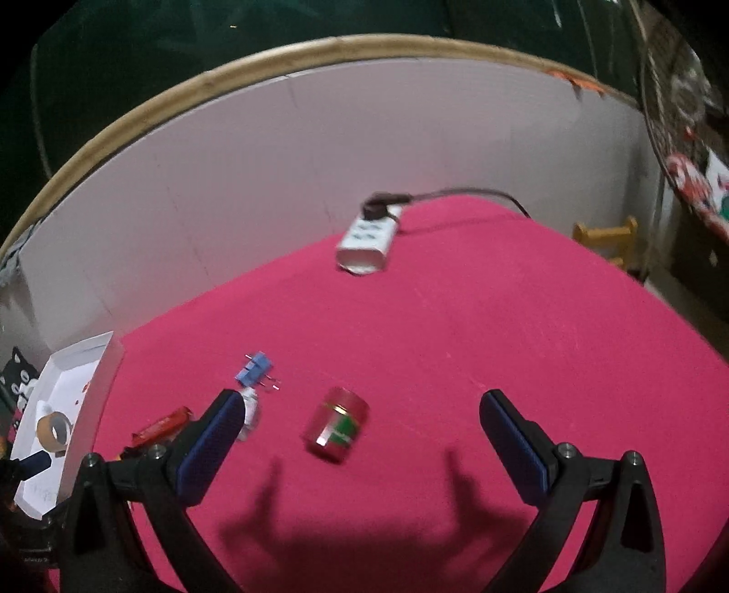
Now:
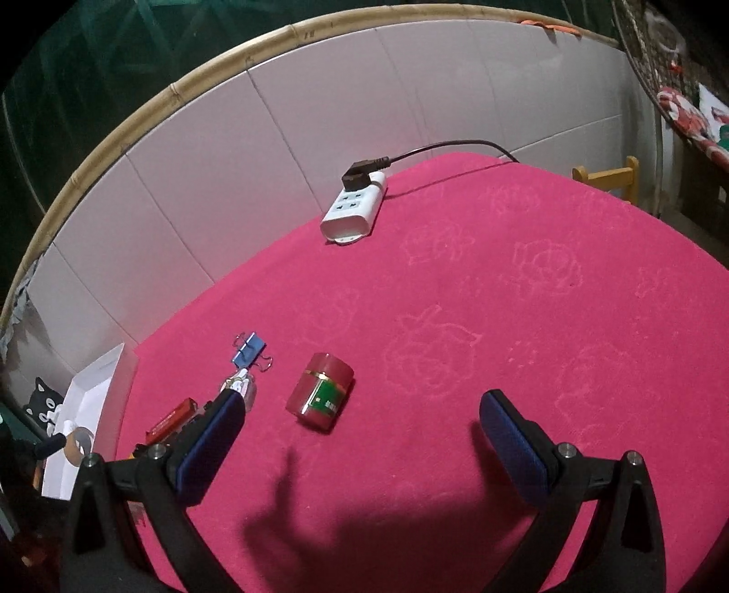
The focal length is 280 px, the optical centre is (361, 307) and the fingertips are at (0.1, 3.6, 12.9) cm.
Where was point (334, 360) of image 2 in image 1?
[352, 396]
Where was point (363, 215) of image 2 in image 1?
[381, 249]
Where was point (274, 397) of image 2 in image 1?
[282, 421]
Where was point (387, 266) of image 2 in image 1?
[401, 305]
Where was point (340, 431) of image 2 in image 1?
[353, 463]
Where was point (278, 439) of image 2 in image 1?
[287, 462]
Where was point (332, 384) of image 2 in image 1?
[349, 419]
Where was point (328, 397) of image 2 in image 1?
[345, 431]
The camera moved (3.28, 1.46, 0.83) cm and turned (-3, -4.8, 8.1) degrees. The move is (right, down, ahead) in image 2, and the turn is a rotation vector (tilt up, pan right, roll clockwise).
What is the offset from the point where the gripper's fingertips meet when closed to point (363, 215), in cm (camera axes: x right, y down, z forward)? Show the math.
Same point in image 1: (381, 249)
Lens distortion: small
Without the rotation = (381, 249) rotated by (3, 4.8, -8.1) degrees = (395, 229)
Disparity in x = 395 - 363 = 32 px
Pixels from centre = 395 - 361 = 34 px
Depth = (focal length * move right - pixels from centre * move ahead) / disparity = (280 * 3.28 - 34 * 0.83) / 32 = (918.4 - 28.22) / 32 = 890.18 / 32 = 27.8 cm
Right of the camera ~ 0.3 cm
Down from the camera ~ -9.5 cm
Offset = (right, down, depth) - fingertips = (0.3, -9.5, 27.8) - (0.1, 3.6, 12.9) = (0.2, -13.1, 14.9) cm
Between the fingers? no
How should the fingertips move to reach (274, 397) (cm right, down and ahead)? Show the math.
Same point in image 1: (282, 421)
Lens distortion: small
Without the rotation = (282, 421) rotated by (3, 4.8, -8.1) degrees = (323, 410)
Disparity in x = 323 - 274 = 49 px
Pixels from centre = 323 - 361 = -38 px
Depth = (focal length * move right - pixels from centre * move ahead) / disparity = (280 * 3.28 - (-38) * 0.83) / 49 = (918.4 - (-31.54)) / 49 = 949.94 / 49 = 19.4 cm
Right of the camera ~ -6.5 cm
Down from the camera ~ 6.7 cm
Offset = (right, down, depth) - fingertips = (-6.5, 6.7, 19.4) - (0.1, 3.6, 12.9) = (-6.6, 3.1, 6.5) cm
Between the fingers? no
